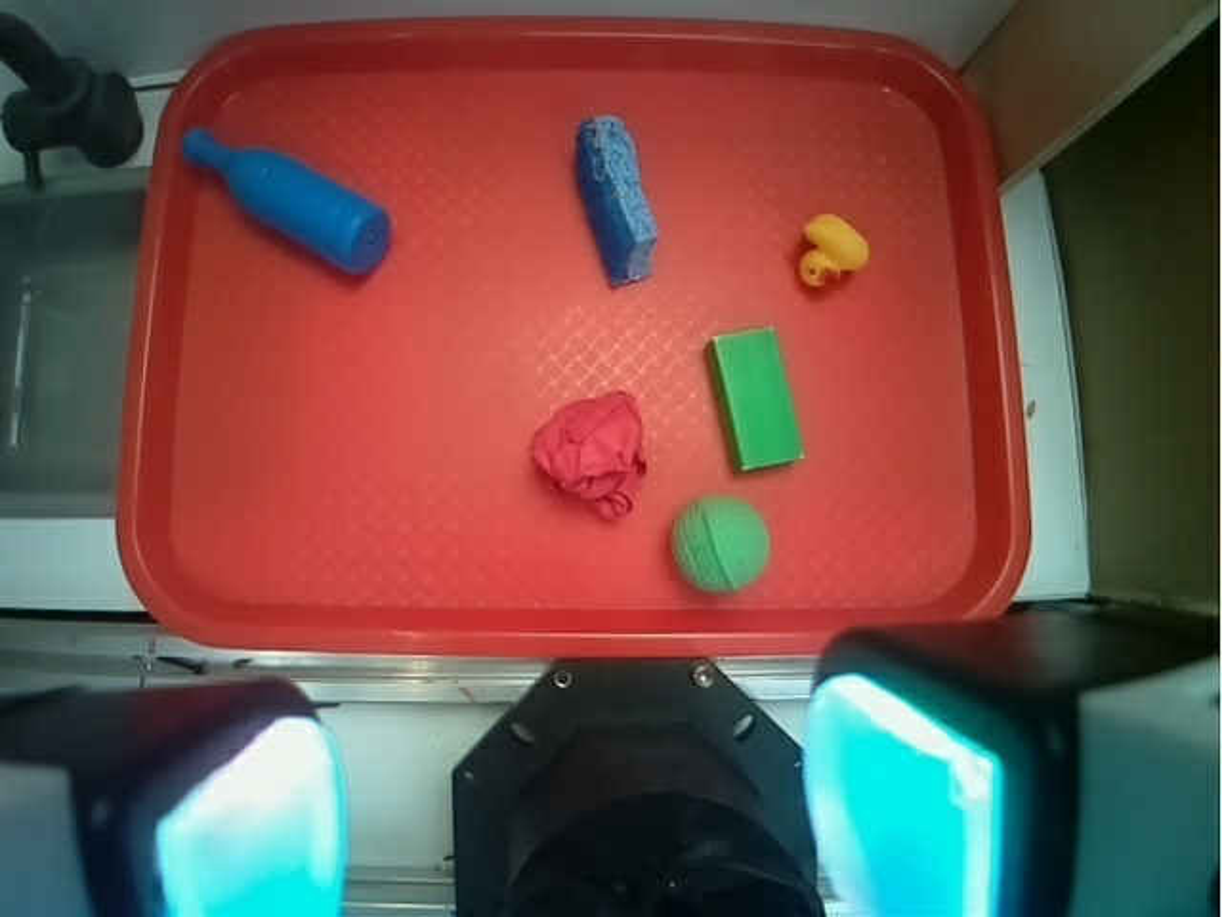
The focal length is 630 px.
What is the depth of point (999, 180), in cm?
29.4
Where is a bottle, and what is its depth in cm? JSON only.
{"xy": [285, 199], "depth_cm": 26.9}
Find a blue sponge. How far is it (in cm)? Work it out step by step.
Position in the image: (617, 199)
Endpoints: (593, 117), (638, 279)
Size in pixels = sqrt((638 - 593)**2 + (279 - 117)**2) = 168 px
Real size ~ 7.4 cm
Distance from the camera = focal length * real size / size in pixels = 630 * 7.4 / 168 = 27.8 cm
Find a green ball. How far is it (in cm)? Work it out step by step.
Position in the image: (718, 543)
Endpoints: (673, 545), (770, 545)
Size in pixels = 770 - 673 = 97 px
Real size ~ 3.8 cm
Distance from the camera = focal length * real size / size in pixels = 630 * 3.8 / 97 = 24.7 cm
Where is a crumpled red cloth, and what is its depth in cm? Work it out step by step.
Position in the image: (589, 453)
Endpoints: (569, 495), (627, 394)
Size in pixels = sqrt((627 - 569)**2 + (495 - 394)**2) = 116 px
Real size ~ 4.7 cm
Distance from the camera = focal length * real size / size in pixels = 630 * 4.7 / 116 = 25.5 cm
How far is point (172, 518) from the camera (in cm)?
27.7
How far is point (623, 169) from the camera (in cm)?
26.9
